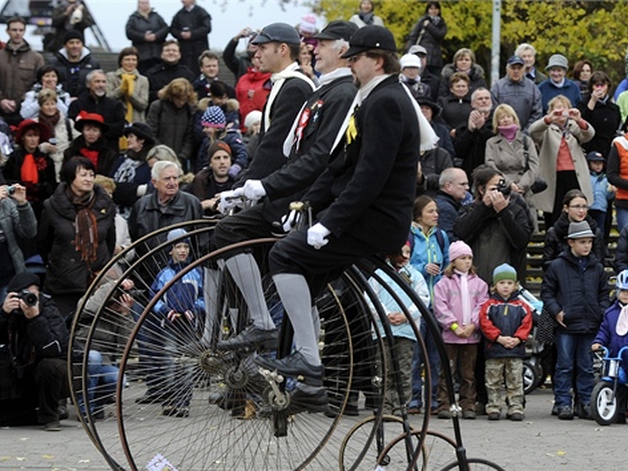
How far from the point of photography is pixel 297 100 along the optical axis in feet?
27.3

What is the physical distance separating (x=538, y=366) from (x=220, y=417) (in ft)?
16.9

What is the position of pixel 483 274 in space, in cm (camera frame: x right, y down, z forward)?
(149, 34, 1286)

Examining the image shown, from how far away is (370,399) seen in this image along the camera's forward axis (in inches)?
353

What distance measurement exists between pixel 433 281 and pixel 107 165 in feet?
13.0

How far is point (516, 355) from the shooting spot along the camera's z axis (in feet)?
39.7

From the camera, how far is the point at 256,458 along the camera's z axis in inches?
361

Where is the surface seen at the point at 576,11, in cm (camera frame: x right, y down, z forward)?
(421, -360, 2354)

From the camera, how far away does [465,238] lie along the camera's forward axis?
504 inches

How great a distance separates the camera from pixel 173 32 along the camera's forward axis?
19.3 m

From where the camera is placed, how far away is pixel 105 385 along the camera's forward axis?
8.86m

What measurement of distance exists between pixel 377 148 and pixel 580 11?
1628 cm

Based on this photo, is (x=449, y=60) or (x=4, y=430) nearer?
(x=4, y=430)

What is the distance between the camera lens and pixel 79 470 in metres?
9.46

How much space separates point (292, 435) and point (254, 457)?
48cm

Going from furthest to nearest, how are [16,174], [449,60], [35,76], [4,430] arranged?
1. [449,60]
2. [35,76]
3. [16,174]
4. [4,430]

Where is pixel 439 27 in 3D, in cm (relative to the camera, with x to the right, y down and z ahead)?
(168, -278, 1960)

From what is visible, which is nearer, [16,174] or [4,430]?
[4,430]

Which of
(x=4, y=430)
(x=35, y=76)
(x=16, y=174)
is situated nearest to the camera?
(x=4, y=430)

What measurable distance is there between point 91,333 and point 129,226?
4647 millimetres

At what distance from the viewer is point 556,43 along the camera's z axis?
23401mm

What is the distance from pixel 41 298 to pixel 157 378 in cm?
314

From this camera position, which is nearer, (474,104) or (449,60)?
(474,104)
